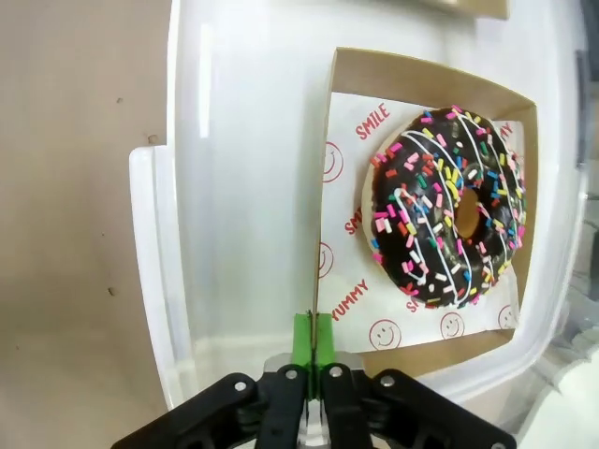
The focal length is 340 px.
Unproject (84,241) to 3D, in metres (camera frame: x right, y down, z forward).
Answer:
(-0.107, 0.005, 0.145)

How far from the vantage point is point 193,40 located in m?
0.125

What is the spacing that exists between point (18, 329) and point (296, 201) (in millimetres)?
180

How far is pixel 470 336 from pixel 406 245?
9.2cm

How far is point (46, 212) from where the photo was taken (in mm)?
136

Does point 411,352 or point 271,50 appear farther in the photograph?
point 411,352

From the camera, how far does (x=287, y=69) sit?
14.4 cm

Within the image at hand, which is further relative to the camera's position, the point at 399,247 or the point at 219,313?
the point at 219,313

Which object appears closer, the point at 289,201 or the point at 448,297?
the point at 448,297

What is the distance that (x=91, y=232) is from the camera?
0.474 ft

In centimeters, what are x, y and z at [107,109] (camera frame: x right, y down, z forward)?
(-9.0, -5.7, 13.3)

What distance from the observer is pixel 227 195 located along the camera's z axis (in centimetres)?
15.1

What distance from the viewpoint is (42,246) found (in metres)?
0.139

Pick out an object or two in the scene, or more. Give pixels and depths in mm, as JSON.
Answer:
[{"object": "striped chocolate donut", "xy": [412, 206], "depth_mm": 126}, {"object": "cardboard box", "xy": [421, 67], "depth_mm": 129}]

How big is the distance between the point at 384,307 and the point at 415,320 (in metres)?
0.020

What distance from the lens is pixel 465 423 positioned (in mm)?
75

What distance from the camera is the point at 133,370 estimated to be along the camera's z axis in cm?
16.7

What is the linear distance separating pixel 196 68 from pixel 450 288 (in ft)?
0.480
